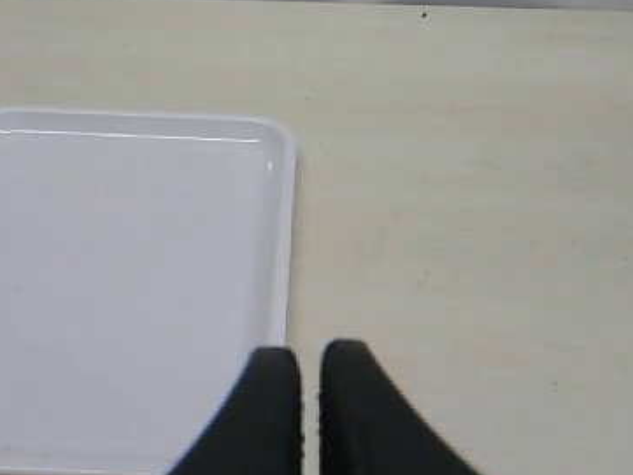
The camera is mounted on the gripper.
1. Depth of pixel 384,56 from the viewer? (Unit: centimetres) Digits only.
64.4
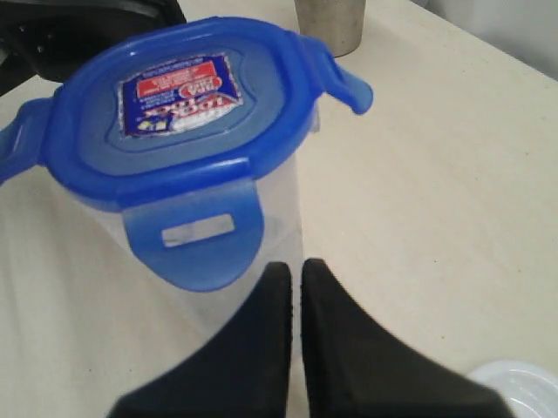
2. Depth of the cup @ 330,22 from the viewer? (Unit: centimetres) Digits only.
41.9
